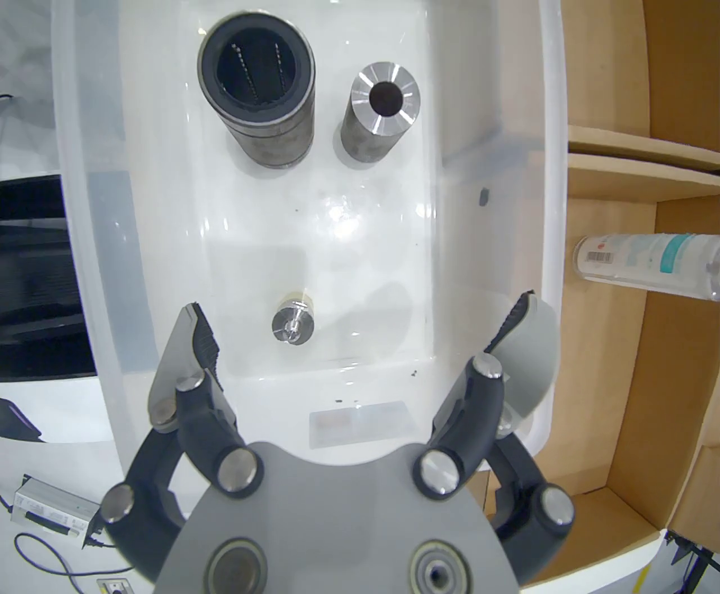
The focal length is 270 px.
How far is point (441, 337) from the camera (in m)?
0.218
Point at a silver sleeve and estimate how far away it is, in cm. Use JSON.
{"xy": [382, 112], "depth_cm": 15.2}
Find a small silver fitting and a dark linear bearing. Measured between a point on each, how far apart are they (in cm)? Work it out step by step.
Small silver fitting: pixel (293, 324), depth ≈ 15.2 cm
Dark linear bearing: pixel (256, 85), depth ≈ 15.3 cm
Gap in the image plane ≈ 14.1 cm
Depth gap = 15.3 - 15.2 = 0.1 cm
Distance = √(gap in the image plane² + depth gap²) = √(14.1² + 0.1²) = 14.1 cm
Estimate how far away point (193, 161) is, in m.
0.178
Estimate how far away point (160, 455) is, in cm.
7.5
